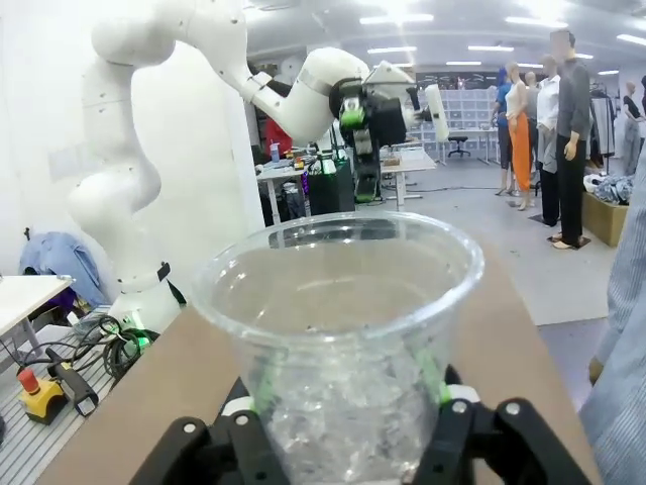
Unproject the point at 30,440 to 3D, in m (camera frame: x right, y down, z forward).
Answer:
(-0.538, 0.350, 0.473)

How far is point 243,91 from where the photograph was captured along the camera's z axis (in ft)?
2.030

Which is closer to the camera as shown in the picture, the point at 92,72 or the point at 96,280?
the point at 92,72

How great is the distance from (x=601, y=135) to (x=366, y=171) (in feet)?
13.719

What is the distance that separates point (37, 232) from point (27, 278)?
1497mm

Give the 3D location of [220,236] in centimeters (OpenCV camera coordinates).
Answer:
(-49.8, -8.9, 186.5)

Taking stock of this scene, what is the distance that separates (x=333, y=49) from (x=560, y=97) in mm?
2652

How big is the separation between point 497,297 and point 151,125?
1.738m

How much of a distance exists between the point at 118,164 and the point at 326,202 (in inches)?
84.89

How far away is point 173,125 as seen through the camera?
1.648 metres

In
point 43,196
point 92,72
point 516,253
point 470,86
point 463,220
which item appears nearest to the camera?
point 92,72

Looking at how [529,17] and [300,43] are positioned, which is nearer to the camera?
[529,17]

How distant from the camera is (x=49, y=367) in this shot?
0.622 meters

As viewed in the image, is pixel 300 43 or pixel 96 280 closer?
pixel 96 280

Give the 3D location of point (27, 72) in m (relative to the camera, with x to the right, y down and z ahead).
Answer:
(-1.880, -1.182, 1.634)

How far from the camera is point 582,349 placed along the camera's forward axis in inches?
58.51

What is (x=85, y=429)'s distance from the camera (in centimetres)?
36.1

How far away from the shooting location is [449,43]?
15.284ft

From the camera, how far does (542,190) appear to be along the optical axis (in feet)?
9.904

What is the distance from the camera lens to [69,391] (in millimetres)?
569

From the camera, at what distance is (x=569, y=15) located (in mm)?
3396

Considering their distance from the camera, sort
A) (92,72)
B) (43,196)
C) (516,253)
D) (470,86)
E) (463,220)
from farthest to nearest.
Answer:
(470,86)
(463,220)
(516,253)
(43,196)
(92,72)

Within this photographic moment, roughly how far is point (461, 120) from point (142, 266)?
18.152 ft
